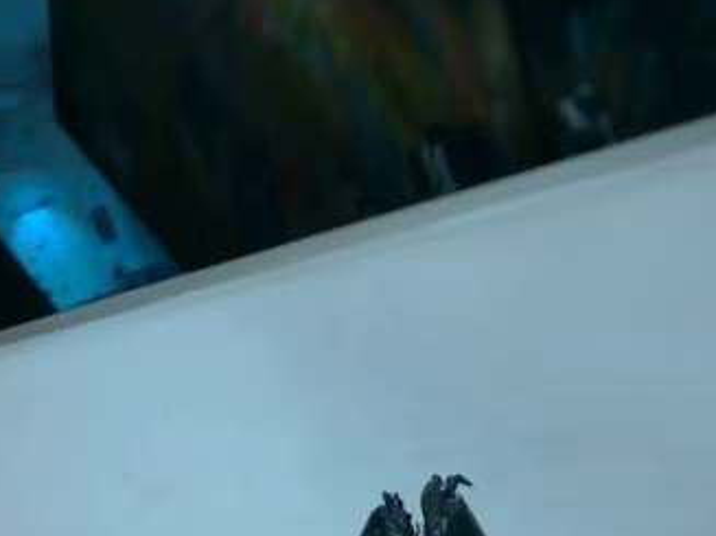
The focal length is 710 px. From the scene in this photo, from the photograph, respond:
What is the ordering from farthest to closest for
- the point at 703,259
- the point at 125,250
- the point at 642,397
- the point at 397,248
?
the point at 125,250 > the point at 397,248 > the point at 642,397 > the point at 703,259

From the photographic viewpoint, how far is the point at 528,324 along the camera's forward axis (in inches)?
24.69

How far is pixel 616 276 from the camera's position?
586 millimetres

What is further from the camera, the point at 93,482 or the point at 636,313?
the point at 93,482

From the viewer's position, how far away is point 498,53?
0.662 m

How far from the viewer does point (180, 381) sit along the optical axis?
32.07 inches

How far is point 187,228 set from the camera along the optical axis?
83.9cm

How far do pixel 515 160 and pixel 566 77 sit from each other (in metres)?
0.086

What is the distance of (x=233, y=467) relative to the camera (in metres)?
0.812

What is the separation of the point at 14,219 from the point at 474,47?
2.066 feet

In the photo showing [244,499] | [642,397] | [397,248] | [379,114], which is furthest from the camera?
[244,499]

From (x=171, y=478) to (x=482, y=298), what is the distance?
46.1cm

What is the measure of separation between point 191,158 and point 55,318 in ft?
0.927

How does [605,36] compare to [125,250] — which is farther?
[125,250]

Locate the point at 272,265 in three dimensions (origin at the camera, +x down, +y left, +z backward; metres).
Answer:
(-0.002, 0.085, -0.730)

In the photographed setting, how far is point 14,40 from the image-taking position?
869 millimetres

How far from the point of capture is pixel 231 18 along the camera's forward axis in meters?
0.762

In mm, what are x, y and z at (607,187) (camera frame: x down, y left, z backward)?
(-66, -204, -573)

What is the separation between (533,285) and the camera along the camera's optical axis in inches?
24.31

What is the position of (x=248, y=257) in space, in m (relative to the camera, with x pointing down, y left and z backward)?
(-0.011, 0.121, -0.807)

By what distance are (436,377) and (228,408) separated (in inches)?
9.98

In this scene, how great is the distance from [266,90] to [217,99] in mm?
60
